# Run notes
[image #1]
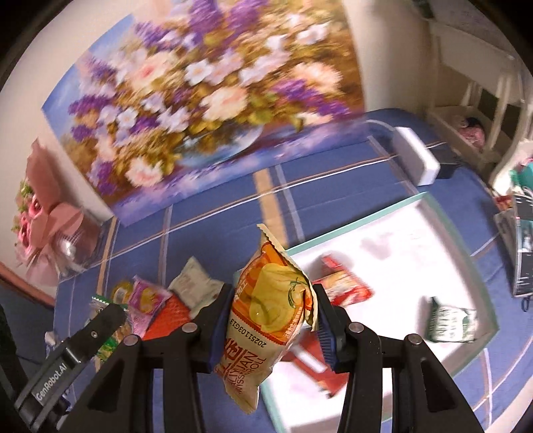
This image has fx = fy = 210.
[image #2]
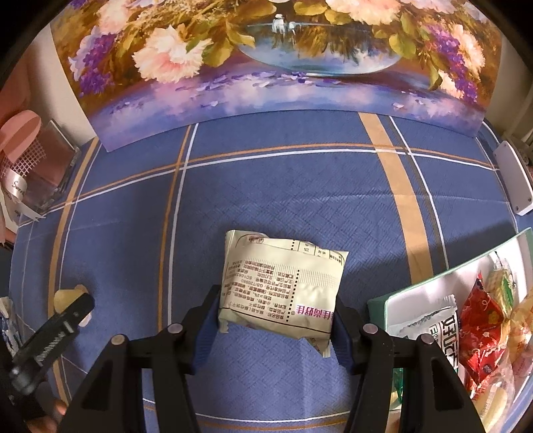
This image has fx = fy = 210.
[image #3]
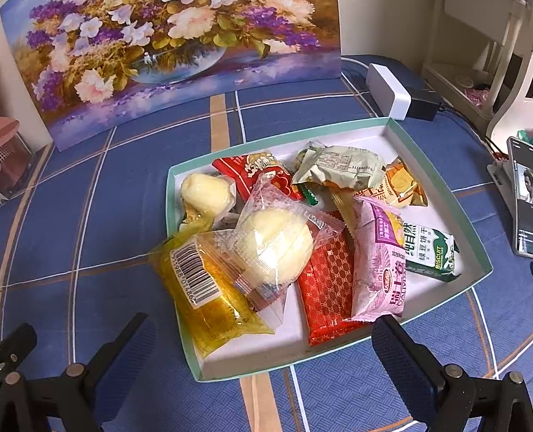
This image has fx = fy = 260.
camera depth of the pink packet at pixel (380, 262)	0.174 m.
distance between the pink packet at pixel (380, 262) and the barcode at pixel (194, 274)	0.134 m.
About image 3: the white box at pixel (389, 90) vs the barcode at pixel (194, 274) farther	The white box.
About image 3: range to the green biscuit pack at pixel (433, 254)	0.198 m.
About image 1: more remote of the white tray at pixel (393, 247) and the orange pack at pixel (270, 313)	The white tray.
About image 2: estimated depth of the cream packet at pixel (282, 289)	0.097 m.
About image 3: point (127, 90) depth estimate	0.374 m.
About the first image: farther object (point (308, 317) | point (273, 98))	Point (273, 98).
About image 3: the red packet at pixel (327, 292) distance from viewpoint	0.206 m.
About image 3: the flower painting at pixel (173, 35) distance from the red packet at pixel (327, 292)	0.428 m.
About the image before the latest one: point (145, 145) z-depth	0.208 m.
